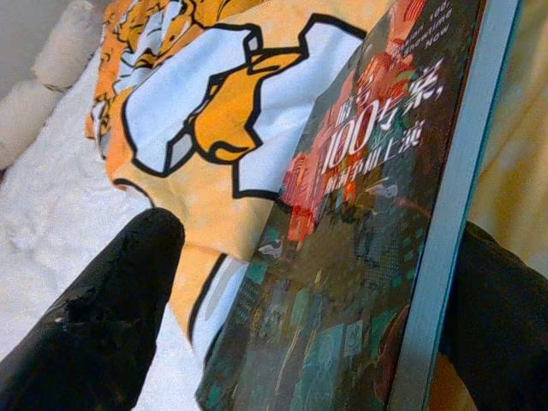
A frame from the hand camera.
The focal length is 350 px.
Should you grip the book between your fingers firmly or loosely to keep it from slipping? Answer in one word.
Firmly

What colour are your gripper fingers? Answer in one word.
Black

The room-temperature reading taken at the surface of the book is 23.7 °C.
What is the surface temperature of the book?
The surface temperature of the book is 23.7 °C.

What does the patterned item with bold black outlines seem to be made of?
Soft fabric

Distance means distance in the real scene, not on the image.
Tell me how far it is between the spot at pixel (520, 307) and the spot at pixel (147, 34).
~26 in

